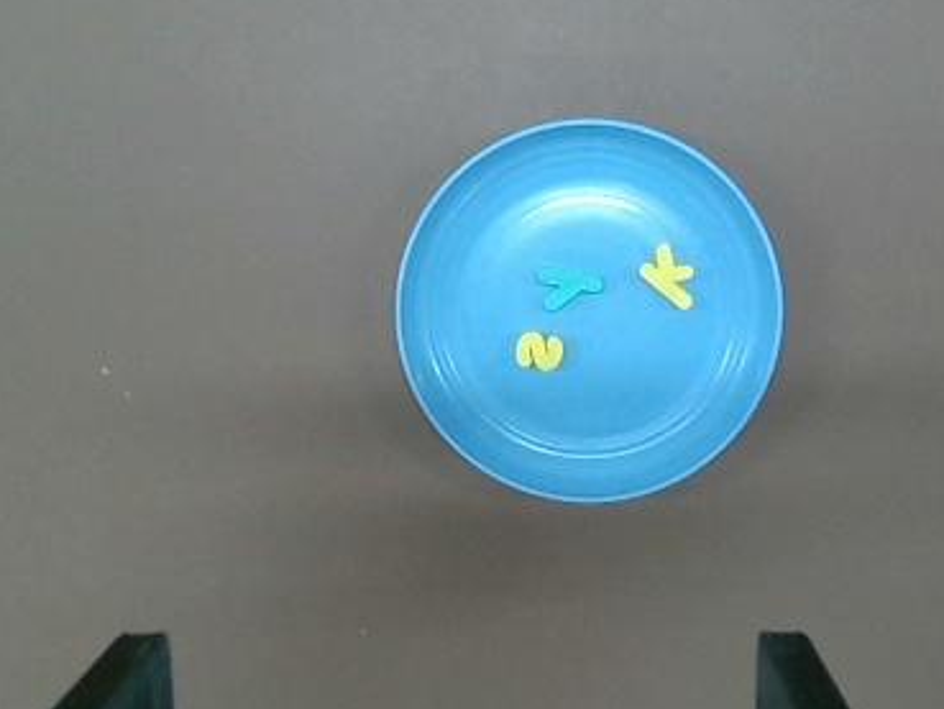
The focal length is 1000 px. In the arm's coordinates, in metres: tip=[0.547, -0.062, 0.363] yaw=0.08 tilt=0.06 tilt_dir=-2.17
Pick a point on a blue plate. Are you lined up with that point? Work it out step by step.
Blue plate: at (587, 282)
Going straight down, the gripper lands at: (535, 307)
Offset right in the image ~ 0.027 m
Offset up in the image ~ 0.013 m
Image right, in the arm's axes = (cos(yaw), sin(yaw)) = (cos(0.08), sin(0.08)) = (0.997, 0.080)
Image up, in the arm's axes = (-sin(yaw), cos(yaw)) = (-0.080, 0.997)
Move = offset right * image right + offset up * image up = 0.027 * (0.997, 0.080) + 0.013 * (-0.080, 0.997) = (0.026, 0.015) m
New position = tip + move = (0.547, -0.062) + (0.026, 0.015) = (0.573, -0.047) m
Distance to move = sqrt(0.026**2 + 0.015**2) = 0.030 m
Lined up (within 0.02 m)? 0.030 >= 0.02, so no
